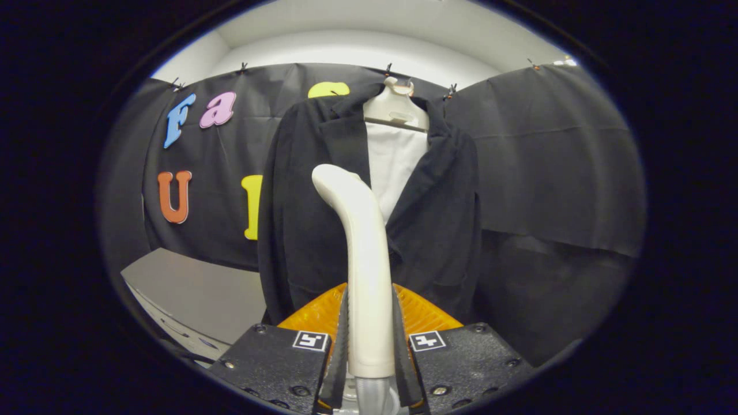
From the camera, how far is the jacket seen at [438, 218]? Looks like 286 millimeters.
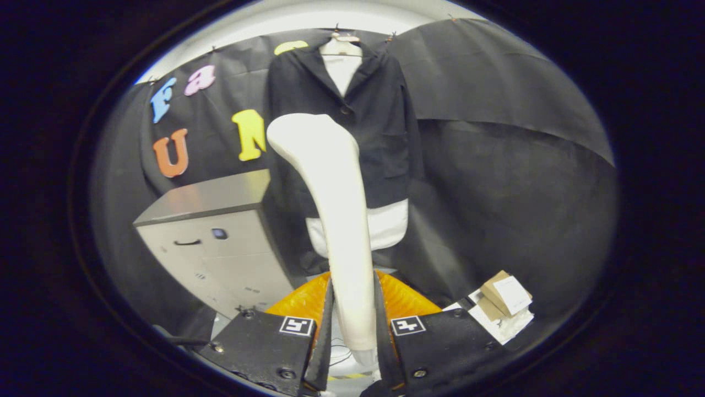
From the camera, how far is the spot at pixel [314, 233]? Looks like 440 millimeters.
